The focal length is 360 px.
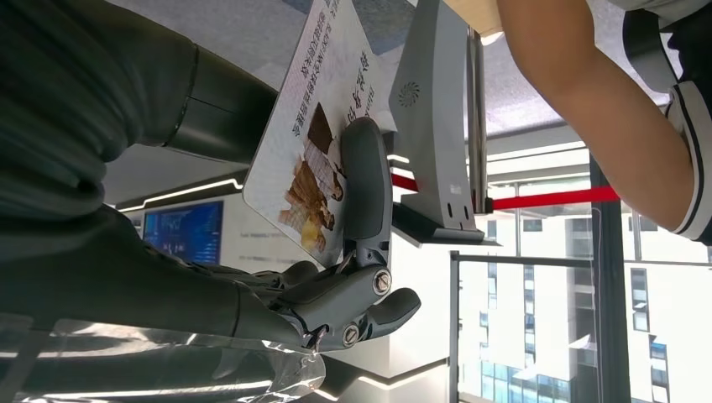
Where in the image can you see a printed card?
(317, 126)

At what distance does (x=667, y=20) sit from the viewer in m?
0.671

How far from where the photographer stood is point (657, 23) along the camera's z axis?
0.664m

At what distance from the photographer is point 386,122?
10.864 ft

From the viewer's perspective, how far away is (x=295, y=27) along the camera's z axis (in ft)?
6.054

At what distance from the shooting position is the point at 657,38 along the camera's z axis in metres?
0.677

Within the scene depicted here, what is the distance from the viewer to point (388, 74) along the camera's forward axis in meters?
2.355
